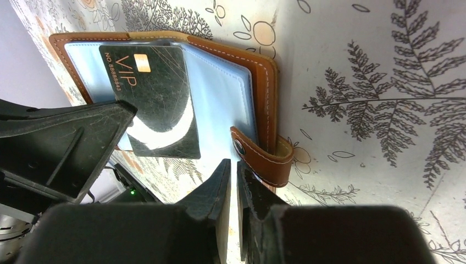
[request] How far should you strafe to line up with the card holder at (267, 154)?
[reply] right: 1.6 centimeters
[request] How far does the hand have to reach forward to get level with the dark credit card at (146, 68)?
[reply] 3.9 centimeters
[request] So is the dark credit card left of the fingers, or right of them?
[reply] left
